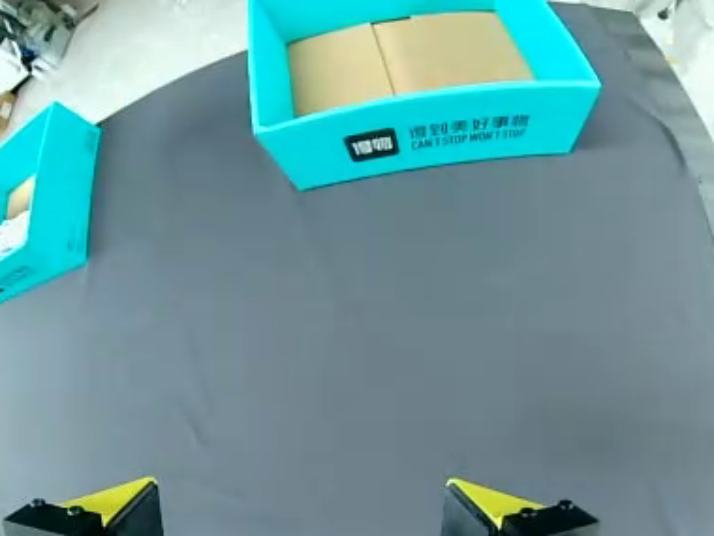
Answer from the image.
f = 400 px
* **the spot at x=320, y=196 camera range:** 0.50 m
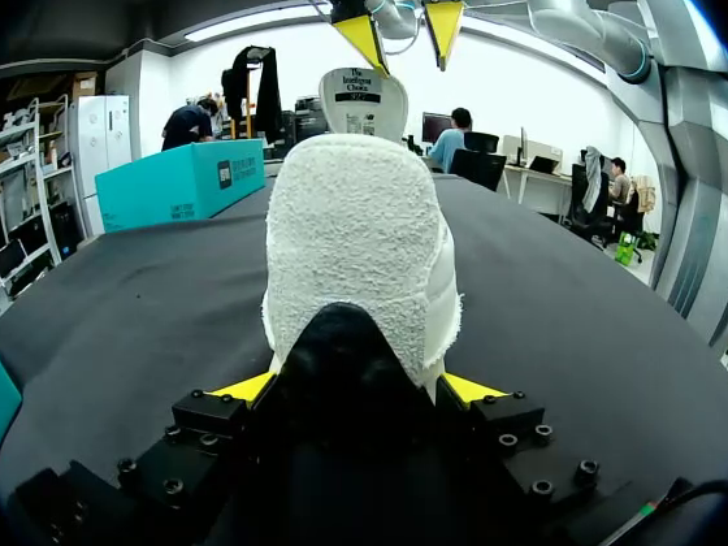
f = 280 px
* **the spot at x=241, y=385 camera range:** 0.08 m
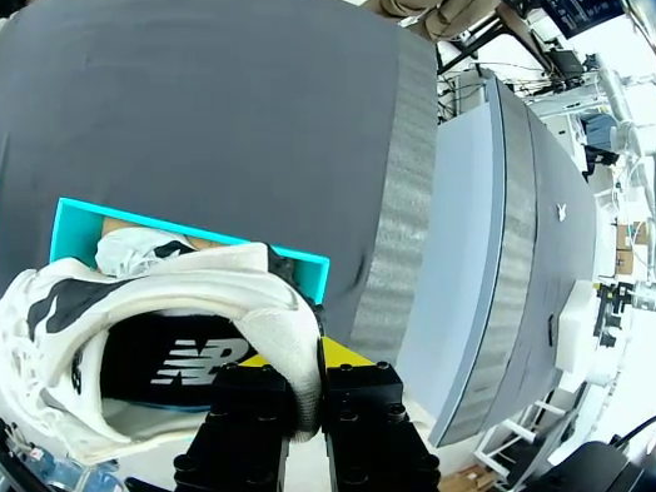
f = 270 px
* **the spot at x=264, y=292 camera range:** 0.10 m
